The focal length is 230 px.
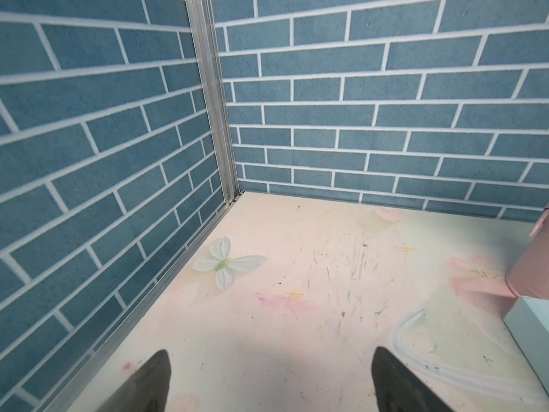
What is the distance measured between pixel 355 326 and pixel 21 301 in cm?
36.1

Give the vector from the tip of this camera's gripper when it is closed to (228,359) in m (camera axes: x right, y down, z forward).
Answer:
(-0.048, 0.101, 0.154)

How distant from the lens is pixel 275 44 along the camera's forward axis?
1.449 feet

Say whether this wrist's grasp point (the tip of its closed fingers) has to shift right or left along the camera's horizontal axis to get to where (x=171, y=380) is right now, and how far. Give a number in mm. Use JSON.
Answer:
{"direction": "left", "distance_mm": 105}

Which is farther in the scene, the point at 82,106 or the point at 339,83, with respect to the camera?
the point at 339,83

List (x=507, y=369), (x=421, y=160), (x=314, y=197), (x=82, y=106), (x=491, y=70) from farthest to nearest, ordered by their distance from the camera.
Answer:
(x=314, y=197) > (x=421, y=160) > (x=491, y=70) > (x=82, y=106) > (x=507, y=369)

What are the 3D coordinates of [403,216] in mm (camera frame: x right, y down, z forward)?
(243, 22, 442)

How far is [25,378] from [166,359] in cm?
29.0

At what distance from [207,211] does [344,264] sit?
0.333 m

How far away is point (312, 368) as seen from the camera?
0.231m

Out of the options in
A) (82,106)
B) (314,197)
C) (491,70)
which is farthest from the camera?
(314,197)

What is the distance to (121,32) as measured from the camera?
1.024 feet

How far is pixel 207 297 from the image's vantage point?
0.315m

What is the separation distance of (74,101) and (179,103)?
179mm

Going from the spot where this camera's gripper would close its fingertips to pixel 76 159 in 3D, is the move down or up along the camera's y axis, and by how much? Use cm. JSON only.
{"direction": "up", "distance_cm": 10.8}

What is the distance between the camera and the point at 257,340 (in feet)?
0.853

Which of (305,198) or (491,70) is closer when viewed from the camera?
(491,70)

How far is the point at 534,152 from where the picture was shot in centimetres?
39.5

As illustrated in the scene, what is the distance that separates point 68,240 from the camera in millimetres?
262

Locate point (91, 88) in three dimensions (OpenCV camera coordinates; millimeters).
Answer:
(-216, -129, 280)

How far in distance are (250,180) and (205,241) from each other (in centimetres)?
23.0

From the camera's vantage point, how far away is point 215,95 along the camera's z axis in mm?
494

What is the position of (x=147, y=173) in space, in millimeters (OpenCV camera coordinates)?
(-201, -46, 366)

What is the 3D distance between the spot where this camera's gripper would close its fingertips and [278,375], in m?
0.175

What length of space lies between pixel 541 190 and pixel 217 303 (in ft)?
1.881

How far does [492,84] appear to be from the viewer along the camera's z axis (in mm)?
374
